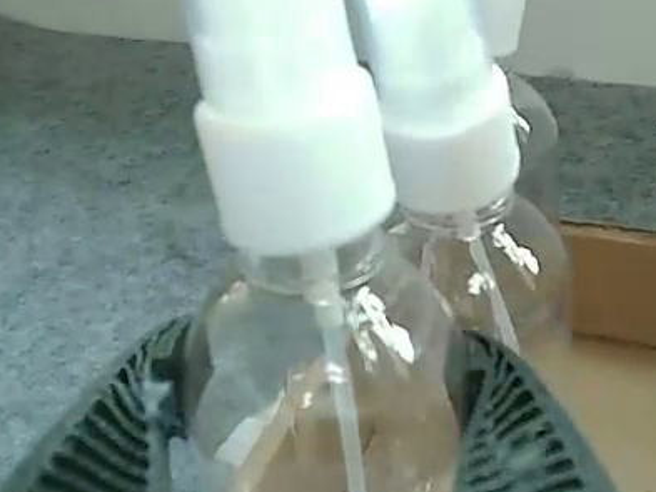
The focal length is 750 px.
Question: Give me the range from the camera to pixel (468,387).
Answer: approximately 111 millimetres

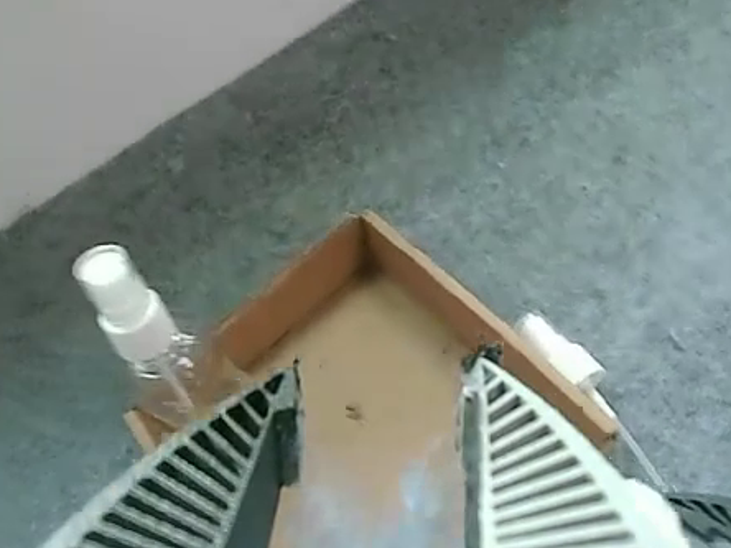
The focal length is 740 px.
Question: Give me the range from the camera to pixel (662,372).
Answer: approximately 345 millimetres

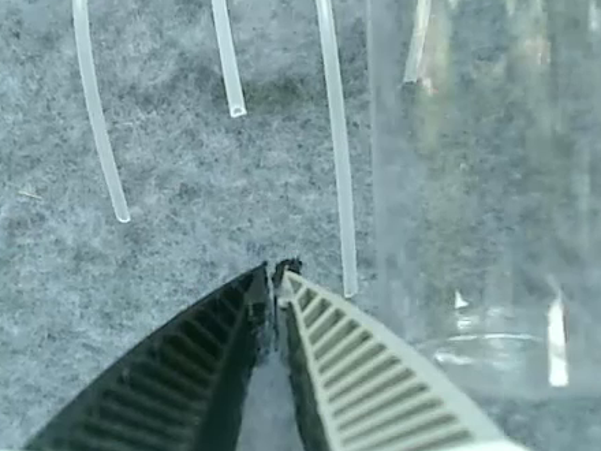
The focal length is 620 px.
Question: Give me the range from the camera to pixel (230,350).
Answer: approximately 105 millimetres

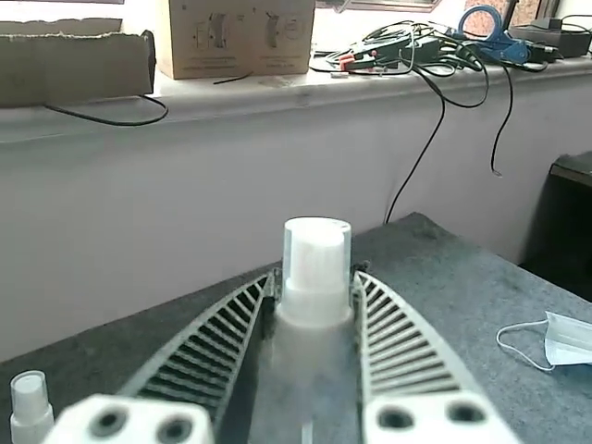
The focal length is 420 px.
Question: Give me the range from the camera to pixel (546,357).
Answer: approximately 476 millimetres

